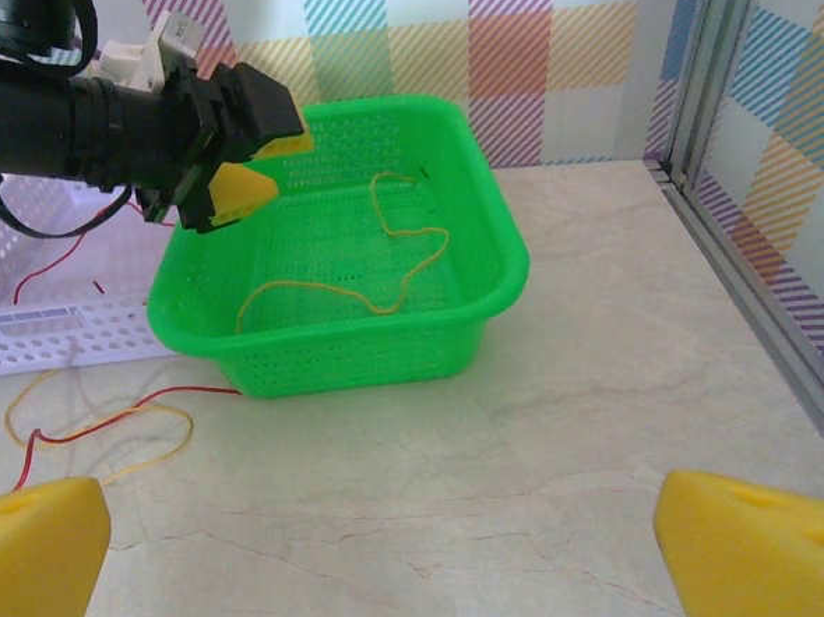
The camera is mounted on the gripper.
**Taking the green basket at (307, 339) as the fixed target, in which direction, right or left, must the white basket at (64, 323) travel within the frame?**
right

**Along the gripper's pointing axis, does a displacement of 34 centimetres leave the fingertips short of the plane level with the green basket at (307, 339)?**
no

